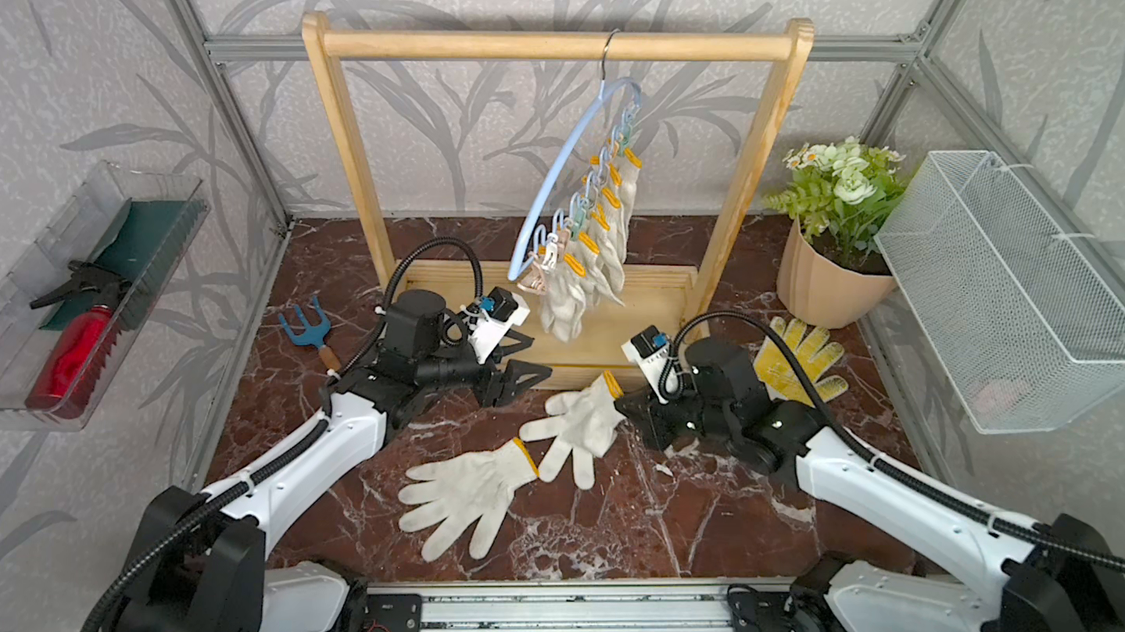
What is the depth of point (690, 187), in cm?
123.2
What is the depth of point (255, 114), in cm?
106.8
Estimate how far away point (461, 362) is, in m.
0.705
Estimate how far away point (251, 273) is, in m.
1.167
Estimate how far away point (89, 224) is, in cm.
74.1
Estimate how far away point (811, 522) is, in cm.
83.6
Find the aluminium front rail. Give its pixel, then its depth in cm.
(552, 626), 76.4 cm
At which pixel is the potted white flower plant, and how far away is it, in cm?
(832, 271), 91.0 cm
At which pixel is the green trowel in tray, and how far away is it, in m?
(143, 239), 0.771 m
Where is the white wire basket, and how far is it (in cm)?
(1017, 320), 64.8 cm
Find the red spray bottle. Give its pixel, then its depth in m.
(70, 366), 0.601 m
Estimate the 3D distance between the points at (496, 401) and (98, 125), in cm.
63.8
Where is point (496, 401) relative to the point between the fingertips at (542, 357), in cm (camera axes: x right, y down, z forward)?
-6.0, 4.8, -5.4
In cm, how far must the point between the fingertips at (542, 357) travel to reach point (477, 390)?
10.4
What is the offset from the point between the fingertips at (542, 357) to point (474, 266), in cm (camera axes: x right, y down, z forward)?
-8.3, -12.5, -9.7
